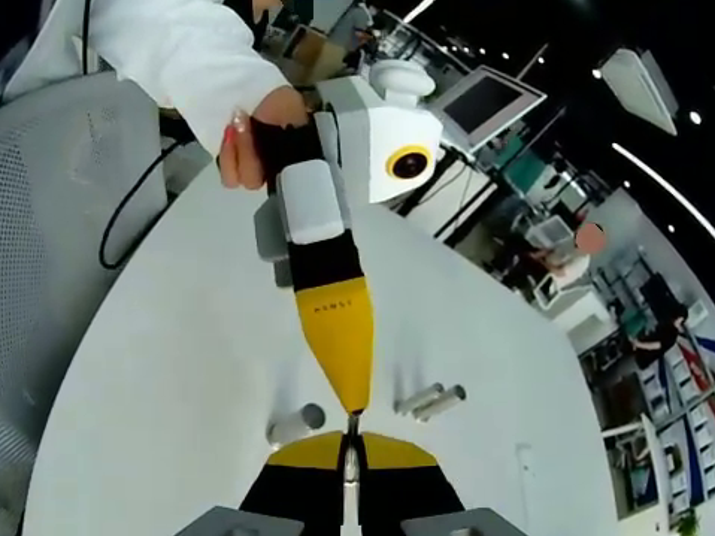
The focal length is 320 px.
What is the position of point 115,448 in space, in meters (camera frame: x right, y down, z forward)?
(-0.165, 0.122, 0.143)

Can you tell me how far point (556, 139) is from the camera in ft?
4.87

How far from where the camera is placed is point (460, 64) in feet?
13.30

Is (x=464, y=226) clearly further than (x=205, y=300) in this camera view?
Yes

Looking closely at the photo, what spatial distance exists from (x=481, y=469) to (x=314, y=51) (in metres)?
4.87

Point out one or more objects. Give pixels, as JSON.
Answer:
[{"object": "cotter pin", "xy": [350, 445]}]

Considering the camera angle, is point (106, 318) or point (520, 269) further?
point (520, 269)

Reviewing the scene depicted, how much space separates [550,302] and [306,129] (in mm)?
3052

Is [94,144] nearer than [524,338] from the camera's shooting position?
Yes

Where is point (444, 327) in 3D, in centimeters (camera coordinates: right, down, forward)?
(13.5, 9.0, 47.1)

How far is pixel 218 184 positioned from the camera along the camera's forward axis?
0.39 metres

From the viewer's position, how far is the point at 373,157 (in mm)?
164

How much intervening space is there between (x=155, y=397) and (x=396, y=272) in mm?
380

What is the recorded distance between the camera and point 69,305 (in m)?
0.19

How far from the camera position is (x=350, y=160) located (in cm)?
16.3

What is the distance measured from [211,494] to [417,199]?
91.5 cm

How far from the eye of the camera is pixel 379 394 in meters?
0.32

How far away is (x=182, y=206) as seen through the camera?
326 millimetres
